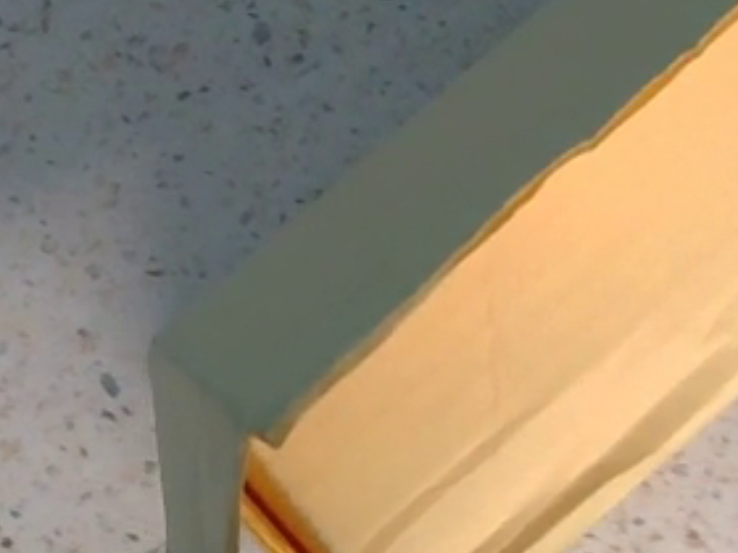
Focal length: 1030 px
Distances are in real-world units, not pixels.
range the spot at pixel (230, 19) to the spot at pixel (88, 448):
10.1 centimeters
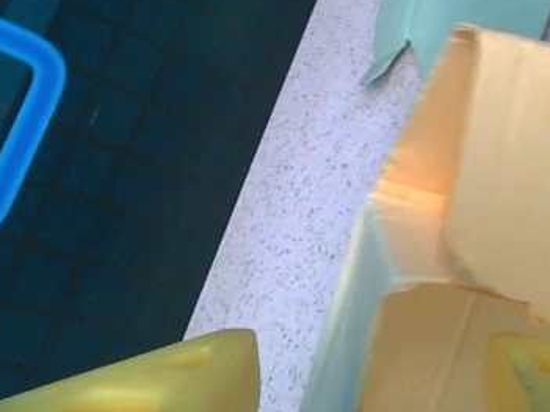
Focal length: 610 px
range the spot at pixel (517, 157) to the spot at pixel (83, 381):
6.8 centimeters
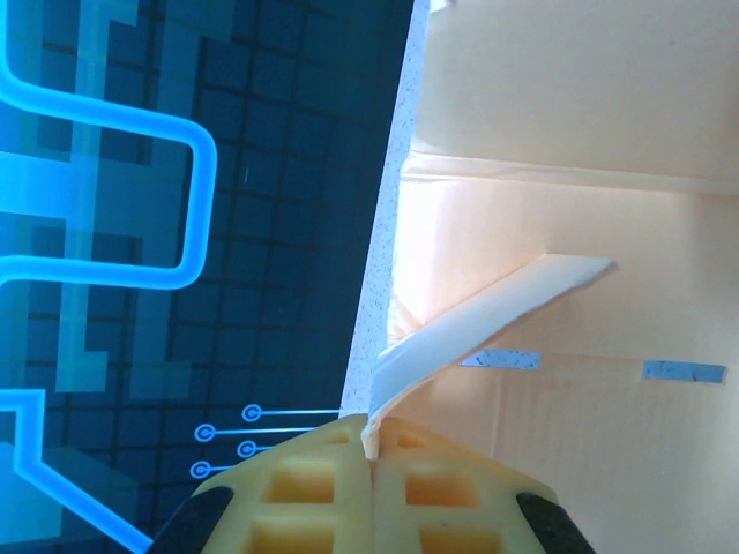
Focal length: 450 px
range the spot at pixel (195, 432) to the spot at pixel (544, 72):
39.6 centimeters
